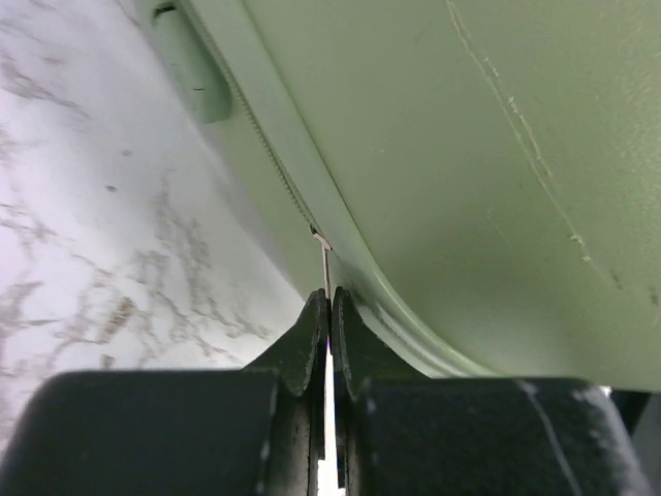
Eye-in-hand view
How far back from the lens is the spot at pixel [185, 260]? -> 22.9 centimetres
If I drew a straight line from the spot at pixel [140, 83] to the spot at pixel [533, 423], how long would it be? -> 26.8 centimetres
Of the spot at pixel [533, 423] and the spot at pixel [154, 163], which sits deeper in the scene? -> the spot at pixel [154, 163]
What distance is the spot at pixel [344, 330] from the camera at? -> 10.3 centimetres
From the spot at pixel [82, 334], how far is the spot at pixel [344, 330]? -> 16.6 centimetres
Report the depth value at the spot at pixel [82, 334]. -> 20.3 centimetres
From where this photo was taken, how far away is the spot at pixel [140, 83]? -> 23.7 centimetres
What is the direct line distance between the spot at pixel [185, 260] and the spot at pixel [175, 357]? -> 5.3 centimetres
